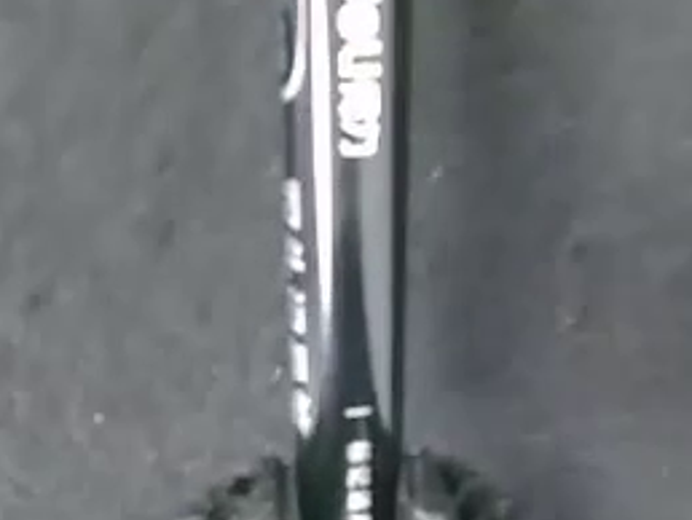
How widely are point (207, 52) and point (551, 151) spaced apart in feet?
0.122

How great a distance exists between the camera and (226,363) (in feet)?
0.473

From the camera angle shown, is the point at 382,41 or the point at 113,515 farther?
the point at 113,515

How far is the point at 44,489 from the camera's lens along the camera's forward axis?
0.158 meters

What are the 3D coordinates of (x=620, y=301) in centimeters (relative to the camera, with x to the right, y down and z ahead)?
(3.1, 0.5, 13.5)

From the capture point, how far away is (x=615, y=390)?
0.458ft

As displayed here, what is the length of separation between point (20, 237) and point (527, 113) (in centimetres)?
5.9

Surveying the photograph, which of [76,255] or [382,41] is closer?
[382,41]

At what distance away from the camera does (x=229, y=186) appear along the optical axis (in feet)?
0.441

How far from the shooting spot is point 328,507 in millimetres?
119

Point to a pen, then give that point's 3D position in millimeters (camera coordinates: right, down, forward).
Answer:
[350,188], at (0, -6, 105)

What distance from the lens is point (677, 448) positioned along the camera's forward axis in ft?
0.465

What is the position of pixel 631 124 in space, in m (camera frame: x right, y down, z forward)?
(0.030, -0.014, 0.126)

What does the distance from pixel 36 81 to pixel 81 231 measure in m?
0.018

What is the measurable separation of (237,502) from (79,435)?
0.043 metres

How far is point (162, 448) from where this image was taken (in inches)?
5.93

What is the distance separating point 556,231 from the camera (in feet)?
0.434
